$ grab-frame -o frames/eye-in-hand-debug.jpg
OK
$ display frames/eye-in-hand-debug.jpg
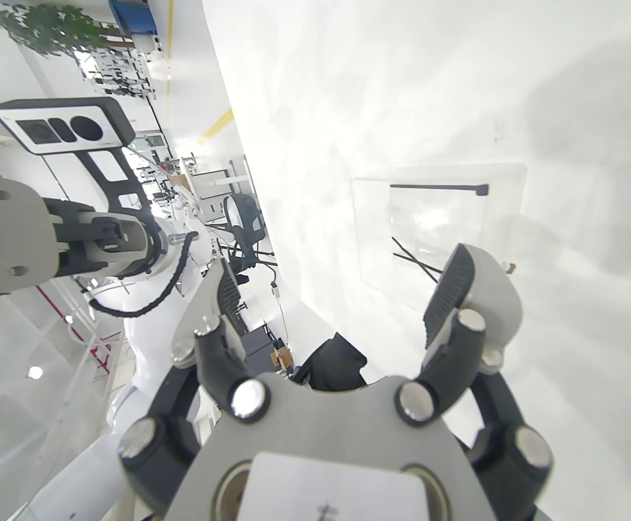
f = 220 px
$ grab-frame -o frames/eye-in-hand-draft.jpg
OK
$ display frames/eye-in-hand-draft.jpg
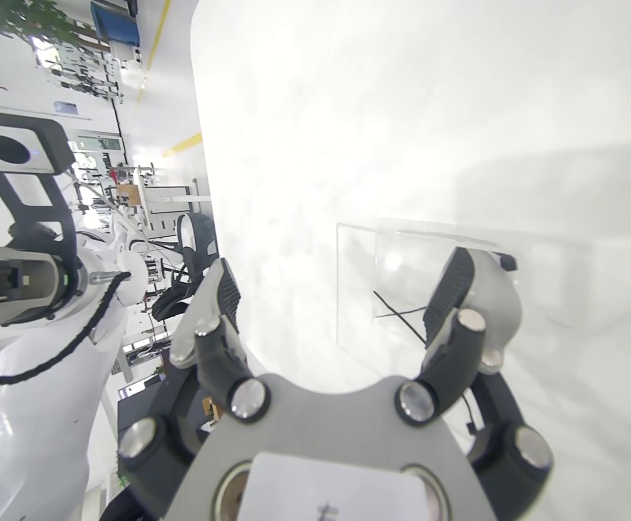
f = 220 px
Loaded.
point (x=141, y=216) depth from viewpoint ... 213.0 cm.
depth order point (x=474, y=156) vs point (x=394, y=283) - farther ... Point (x=394, y=283).
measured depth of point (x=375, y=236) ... 16.6 cm.
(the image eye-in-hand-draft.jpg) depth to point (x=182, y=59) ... 242.3 cm.
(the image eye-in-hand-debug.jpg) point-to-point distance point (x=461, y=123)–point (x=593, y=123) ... 5.3 cm.
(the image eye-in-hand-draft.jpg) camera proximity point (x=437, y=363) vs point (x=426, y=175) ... Point (x=437, y=363).
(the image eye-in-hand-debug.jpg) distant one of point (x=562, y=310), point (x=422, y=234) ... Point (x=422, y=234).
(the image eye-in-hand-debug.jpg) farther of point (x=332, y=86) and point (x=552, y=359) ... Point (x=332, y=86).
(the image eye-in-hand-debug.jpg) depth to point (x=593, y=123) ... 8.9 cm.
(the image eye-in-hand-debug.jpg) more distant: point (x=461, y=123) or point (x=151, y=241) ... Point (x=151, y=241).
